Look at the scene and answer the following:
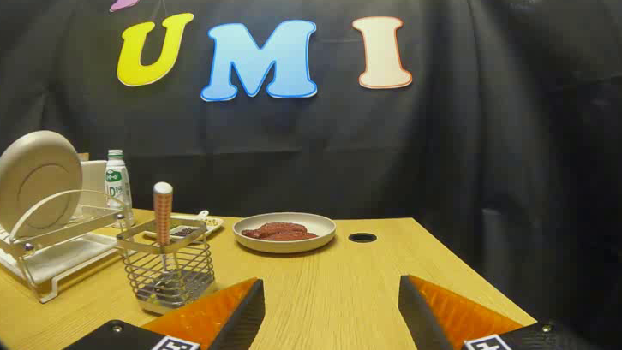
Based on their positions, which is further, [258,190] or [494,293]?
[258,190]

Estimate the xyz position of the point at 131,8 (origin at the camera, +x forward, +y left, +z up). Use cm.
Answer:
(75.7, 75.8, 75.8)

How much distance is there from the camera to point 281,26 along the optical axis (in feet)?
2.511

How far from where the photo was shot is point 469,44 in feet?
2.321

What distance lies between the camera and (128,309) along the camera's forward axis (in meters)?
0.230

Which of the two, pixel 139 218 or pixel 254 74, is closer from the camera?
pixel 139 218

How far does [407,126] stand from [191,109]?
0.642 meters

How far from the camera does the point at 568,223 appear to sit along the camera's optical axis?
0.453 metres

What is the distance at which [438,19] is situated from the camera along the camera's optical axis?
733mm

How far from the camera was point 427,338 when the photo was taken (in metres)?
0.089

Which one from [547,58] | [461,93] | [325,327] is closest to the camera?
[325,327]

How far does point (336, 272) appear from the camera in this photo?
369 mm

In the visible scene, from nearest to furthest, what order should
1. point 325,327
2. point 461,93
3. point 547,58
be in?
point 325,327
point 547,58
point 461,93

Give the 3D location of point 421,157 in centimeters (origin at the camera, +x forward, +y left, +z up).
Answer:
(76.6, -31.6, 5.7)

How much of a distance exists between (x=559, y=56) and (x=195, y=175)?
3.570ft

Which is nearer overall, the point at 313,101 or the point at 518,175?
the point at 518,175

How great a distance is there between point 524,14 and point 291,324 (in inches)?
38.75

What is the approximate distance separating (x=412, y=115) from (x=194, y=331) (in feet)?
2.605

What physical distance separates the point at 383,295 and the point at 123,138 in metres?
0.911

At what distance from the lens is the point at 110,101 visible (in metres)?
0.772

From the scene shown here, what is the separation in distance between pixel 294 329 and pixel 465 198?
696mm

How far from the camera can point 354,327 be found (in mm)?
233

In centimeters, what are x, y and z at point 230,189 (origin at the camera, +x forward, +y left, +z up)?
(79.0, 23.5, -4.8)
